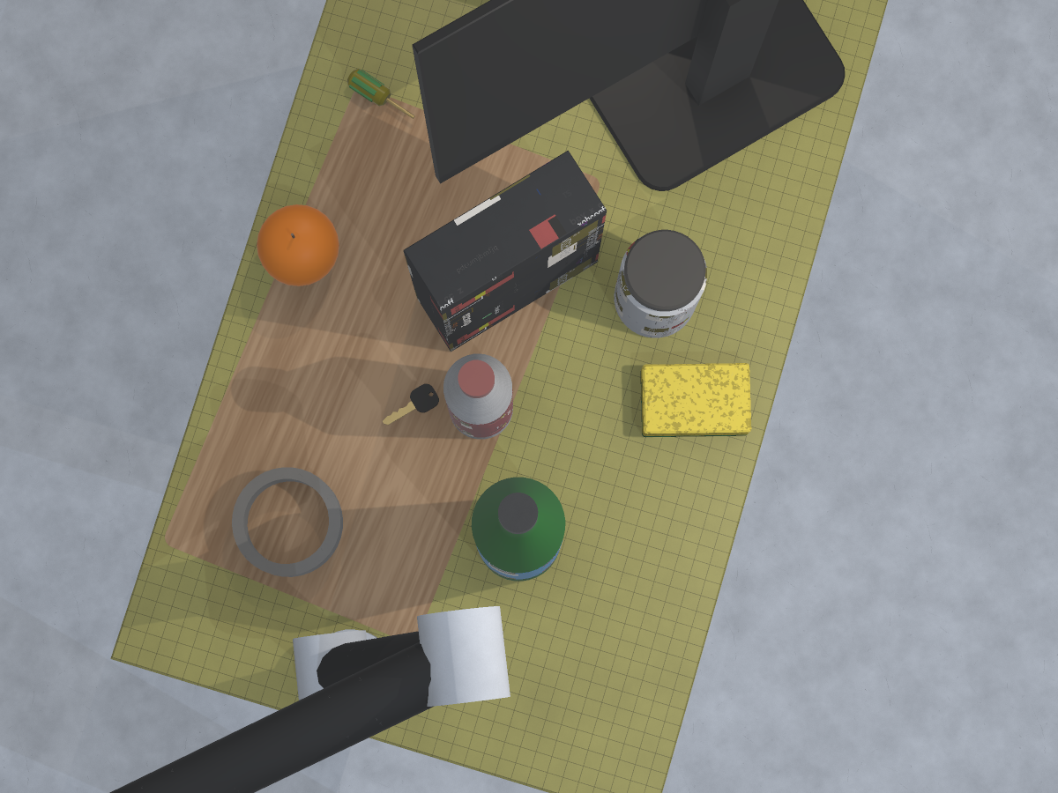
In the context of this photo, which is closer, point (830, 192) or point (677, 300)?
point (677, 300)

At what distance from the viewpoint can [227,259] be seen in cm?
267.1

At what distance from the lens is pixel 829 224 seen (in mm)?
2680

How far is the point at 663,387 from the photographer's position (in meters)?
1.724

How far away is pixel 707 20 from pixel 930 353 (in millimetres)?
1162

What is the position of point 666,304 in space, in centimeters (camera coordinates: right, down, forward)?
(11.7, -7.8, 162.8)

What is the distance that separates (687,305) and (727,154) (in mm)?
201

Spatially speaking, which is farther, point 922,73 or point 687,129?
point 922,73

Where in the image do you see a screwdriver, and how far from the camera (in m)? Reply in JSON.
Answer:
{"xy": [372, 89], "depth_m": 1.772}

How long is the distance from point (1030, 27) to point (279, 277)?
142.8cm

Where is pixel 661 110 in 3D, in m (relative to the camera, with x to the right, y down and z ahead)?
(0.123, -0.265, 1.780)

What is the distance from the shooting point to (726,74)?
172.4 centimetres

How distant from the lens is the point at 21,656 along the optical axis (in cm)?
259.4

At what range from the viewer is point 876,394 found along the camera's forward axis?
2647 millimetres

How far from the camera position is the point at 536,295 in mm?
1744

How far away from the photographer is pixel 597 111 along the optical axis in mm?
1788

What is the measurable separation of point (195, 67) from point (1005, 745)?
1.456m

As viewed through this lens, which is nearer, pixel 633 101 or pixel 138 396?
pixel 633 101
